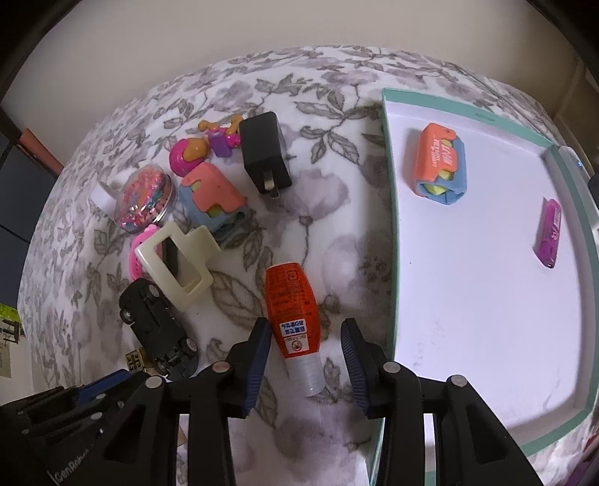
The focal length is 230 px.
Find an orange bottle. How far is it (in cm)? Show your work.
Position in the image: (292, 307)
Endpoints: (273, 333), (320, 325)
Apparent size = √((320 − 273)² + (333 − 325)²) = 48 px
Physical size ≈ 2.5 cm
Depth = focal length × physical size ÷ apparent size = 230 × 2.5 ÷ 48 = 12.0 cm
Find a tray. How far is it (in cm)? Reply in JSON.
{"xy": [481, 311], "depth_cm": 11.3}
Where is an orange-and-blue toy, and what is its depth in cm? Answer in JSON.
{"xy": [440, 171], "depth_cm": 12.6}
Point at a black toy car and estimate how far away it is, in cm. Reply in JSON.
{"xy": [144, 306], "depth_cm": 12.1}
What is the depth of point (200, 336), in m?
0.140
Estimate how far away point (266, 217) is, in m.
0.160
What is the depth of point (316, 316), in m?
0.122
